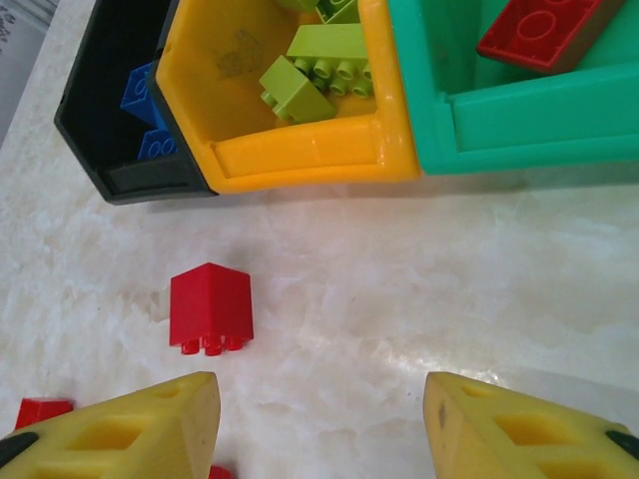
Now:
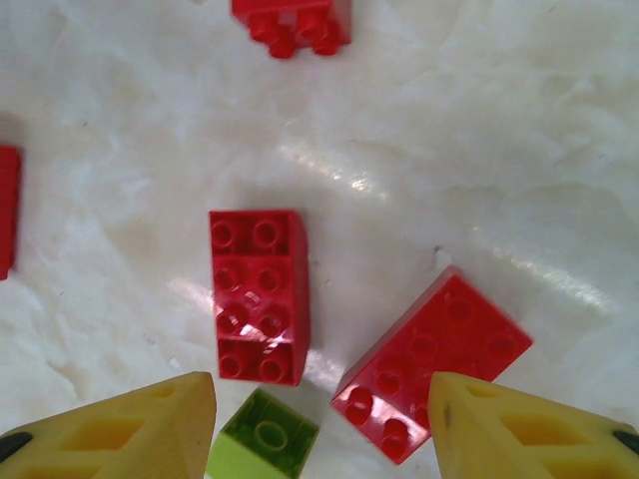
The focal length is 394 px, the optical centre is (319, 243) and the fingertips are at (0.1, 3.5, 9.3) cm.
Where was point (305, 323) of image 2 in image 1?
out of view
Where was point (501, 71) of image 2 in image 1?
[334, 343]
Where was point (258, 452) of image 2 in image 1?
out of view
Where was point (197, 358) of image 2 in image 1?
out of view
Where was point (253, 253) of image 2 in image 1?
out of view
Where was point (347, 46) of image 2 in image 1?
[251, 340]
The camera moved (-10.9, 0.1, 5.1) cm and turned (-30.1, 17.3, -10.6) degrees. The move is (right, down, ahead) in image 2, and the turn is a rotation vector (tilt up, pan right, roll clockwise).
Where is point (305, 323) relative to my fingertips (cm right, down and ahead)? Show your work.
Same point in image 1: out of view, so can't triangulate
Depth ≈ 14.9 cm
Right of the camera = (x − centre x) × depth / focal length = (305 − 319) × 14.9 / 394 = -0.5 cm
Down from the camera = (y − centre y) × depth / focal length = (323 − 243) × 14.9 / 394 = 3.0 cm
From the fingertips = (right, down, depth) − fingertips = (-0.5, 3.0, 14.9) − (0.1, 3.5, 9.3) = (-0.6, -0.5, 5.6) cm
Between the fingers? no
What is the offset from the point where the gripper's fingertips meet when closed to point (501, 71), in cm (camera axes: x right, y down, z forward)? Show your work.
Same point in image 1: (334, 343)
Lens distortion: small
Corrected for the turn = (334, 343) rotated by (30.1, -17.3, 10.6) degrees = (210, 120)
Shift in x = 210 − 501 = -291 px
Pixels from centre = 210 − 319 = -109 px
Depth = (focal length × move right − pixels from centre × move ahead) / shift = (394 × (-10.9) − (-109) × 5.1) / (-291) = (-4294.6 − (-555.9)) / (-291) = -3738.7 / (-291) = 12.8 cm
Right of the camera = (x − centre x) × depth / focal length = (501 − 319) × 12.8 / 394 = 5.9 cm
Down from the camera = (y − centre y) × depth / focal length = (71 − 243) × 12.8 / 394 = -5.6 cm
From the fingertips = (right, down, depth) − fingertips = (5.9, -5.6, 12.8) − (0.1, 3.5, 9.3) = (5.8, -9.1, 3.5) cm
Between the fingers? no
